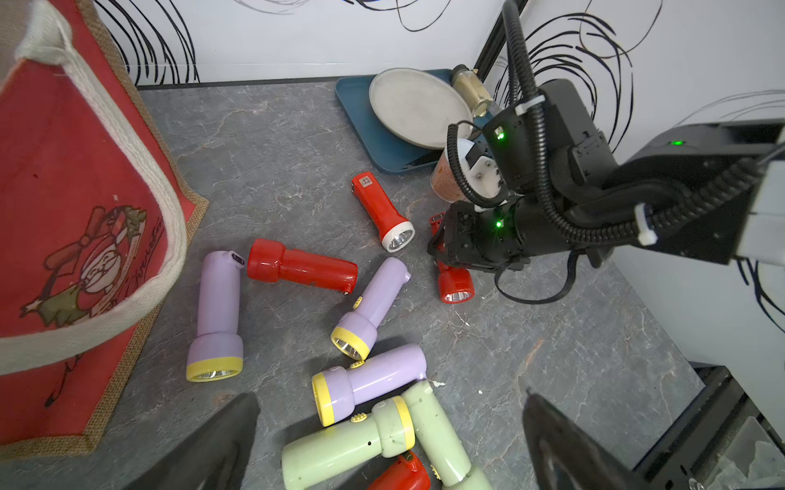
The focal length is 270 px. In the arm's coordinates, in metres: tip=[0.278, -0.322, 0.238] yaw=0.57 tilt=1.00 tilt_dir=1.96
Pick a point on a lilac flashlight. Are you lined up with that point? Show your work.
Lilac flashlight: pixel (344, 388)
Going straight down, the gripper lands at: (334, 408)
Offset right in the picture ≈ 0.008 m
Offset up in the picture ≈ 0.015 m
Picture right, in the arm's axes = (cos(yaw), sin(yaw)) = (cos(0.57), sin(0.57)) = (0.842, 0.540)
Picture up, in the arm's axes = (-sin(yaw), cos(yaw)) = (-0.540, 0.842)
Move = offset right * picture right + offset up * picture up = 0.008 * (0.842, 0.540) + 0.015 * (-0.540, 0.842) = (-0.001, 0.017) m
Goal = tip + move = (0.278, -0.322) + (-0.001, 0.017) = (0.277, -0.305) m
Distance to move = sqrt((-0.001)^2 + 0.017^2) = 0.017 m
Lined up (within 0.02 m)? 0.017 < 0.02, so yes
